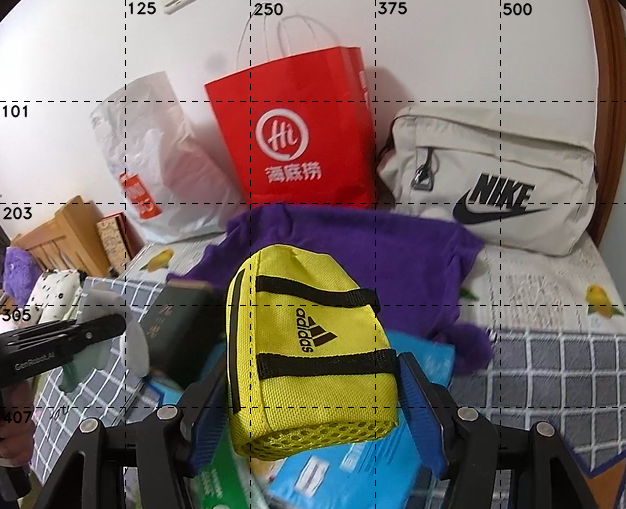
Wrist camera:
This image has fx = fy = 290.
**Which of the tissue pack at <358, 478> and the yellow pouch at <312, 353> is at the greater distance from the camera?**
Of the tissue pack at <358, 478> and the yellow pouch at <312, 353>, the one with the larger depth is the tissue pack.

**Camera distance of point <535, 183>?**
Point <535, 183> appears at a camera distance of 28.8 centimeters.

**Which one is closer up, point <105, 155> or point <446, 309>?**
Comparing point <105, 155> and point <446, 309>, the smaller distance from the camera belongs to point <446, 309>.

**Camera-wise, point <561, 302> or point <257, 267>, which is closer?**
Comparing point <561, 302> with point <257, 267>, the nearer to the camera is point <257, 267>.

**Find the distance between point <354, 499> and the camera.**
Point <354, 499> is at a depth of 12.5 centimeters.

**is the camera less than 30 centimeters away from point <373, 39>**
No

